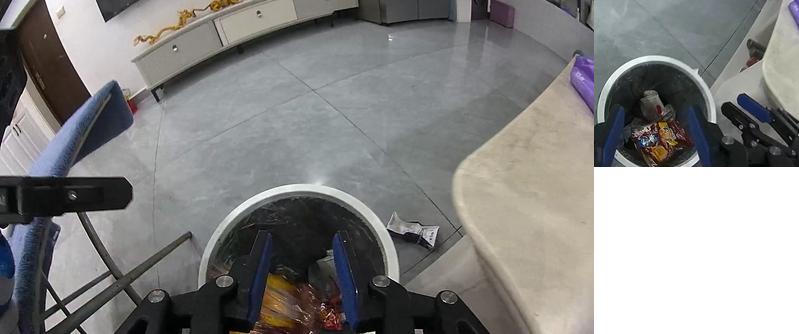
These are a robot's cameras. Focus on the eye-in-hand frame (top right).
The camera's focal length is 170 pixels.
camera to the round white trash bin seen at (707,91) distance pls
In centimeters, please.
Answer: 37.8
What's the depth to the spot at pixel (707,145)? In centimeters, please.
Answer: 9.0
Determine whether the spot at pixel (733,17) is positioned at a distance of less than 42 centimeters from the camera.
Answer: No
